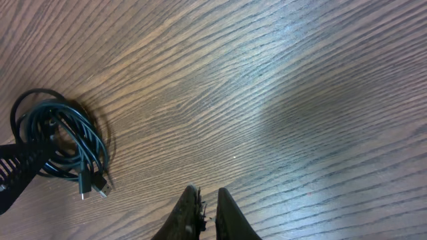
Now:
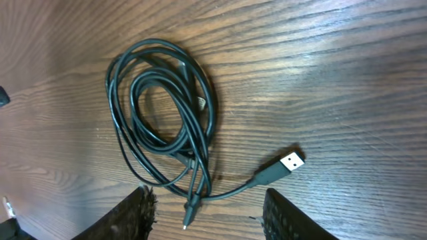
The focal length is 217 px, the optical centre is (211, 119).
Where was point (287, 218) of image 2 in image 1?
on the gripper
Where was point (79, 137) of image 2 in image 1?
[33, 197]
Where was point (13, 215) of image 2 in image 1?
out of view
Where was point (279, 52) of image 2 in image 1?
[161, 75]
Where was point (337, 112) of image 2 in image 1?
[207, 102]
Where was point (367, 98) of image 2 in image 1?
[217, 88]
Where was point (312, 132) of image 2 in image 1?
[199, 121]
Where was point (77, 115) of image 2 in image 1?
hidden
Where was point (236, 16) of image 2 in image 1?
[129, 59]
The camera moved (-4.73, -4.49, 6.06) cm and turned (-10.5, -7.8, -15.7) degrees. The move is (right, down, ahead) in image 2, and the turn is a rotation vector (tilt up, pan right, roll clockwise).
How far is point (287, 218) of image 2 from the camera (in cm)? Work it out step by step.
In image 1: it moves with the camera, so can't triangulate
Depth by eye: about 6.7 cm
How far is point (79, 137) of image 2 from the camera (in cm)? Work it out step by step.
In image 1: (33, 197)
Lens distortion: small
Corrected for the turn = (33, 197) rotated by (10.5, 7.8, 15.7) degrees = (74, 109)
Shift in y = 109 - 137 = -28 px
Pixels from centre = 109 - 119 = -10 px
Depth = (focal length * move down - pixels from centre * move ahead) / shift = (217 * (-4.49) - (-10) * 6.06) / (-28) = (-974.33 - (-60.6)) / (-28) = -913.73 / (-28) = 32.6 cm
